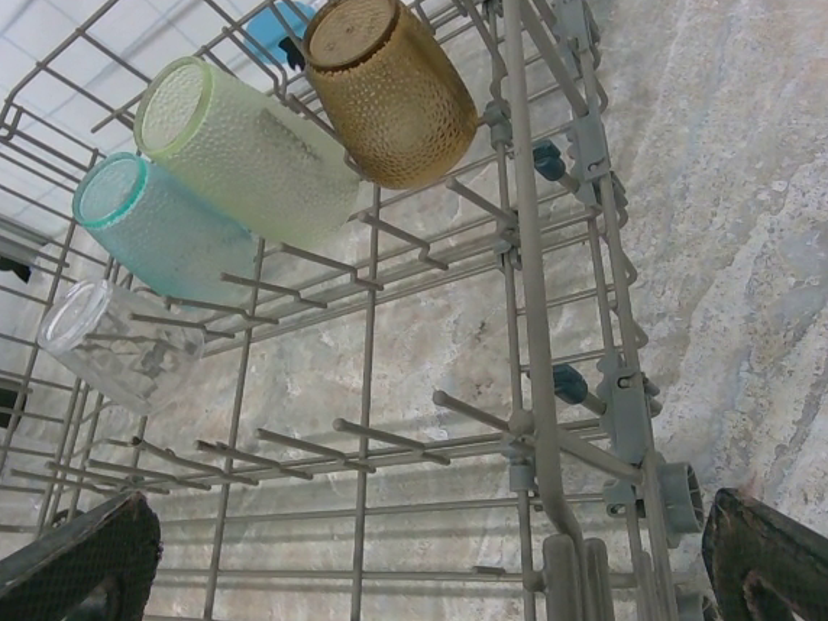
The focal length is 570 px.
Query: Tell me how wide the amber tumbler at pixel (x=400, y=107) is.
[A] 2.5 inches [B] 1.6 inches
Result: [A]
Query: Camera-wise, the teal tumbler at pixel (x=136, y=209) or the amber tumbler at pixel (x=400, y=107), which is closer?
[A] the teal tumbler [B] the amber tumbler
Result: [B]
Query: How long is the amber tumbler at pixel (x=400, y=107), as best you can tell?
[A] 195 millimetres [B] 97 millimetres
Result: [B]
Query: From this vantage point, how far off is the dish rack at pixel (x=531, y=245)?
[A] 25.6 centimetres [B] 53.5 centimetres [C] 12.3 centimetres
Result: [C]
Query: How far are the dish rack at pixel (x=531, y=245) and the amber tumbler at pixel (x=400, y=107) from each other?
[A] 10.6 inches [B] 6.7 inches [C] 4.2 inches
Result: [B]
